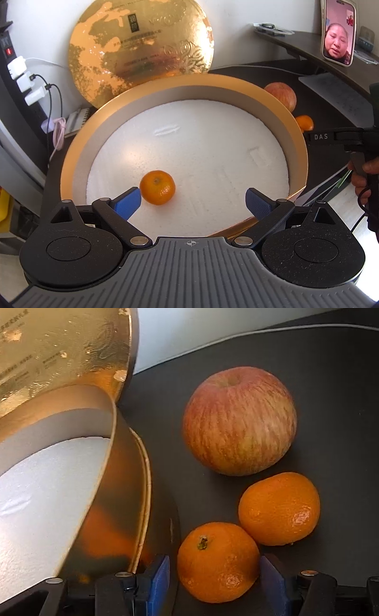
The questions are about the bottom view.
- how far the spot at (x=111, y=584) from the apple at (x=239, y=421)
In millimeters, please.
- 133mm
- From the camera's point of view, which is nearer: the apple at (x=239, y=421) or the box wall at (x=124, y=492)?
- the box wall
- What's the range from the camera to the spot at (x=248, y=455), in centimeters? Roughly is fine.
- 20cm
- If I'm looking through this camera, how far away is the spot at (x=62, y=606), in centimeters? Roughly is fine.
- 8cm
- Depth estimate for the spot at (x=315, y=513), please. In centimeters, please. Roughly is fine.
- 16cm
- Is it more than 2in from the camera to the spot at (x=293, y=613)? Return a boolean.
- true
